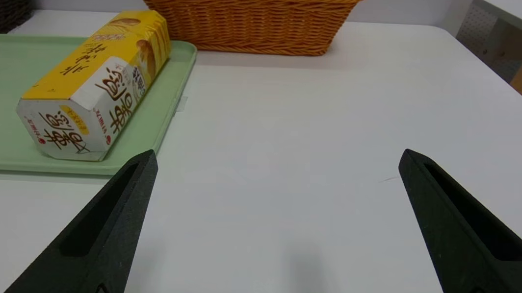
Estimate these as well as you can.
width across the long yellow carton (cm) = 7.6
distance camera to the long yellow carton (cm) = 25.5
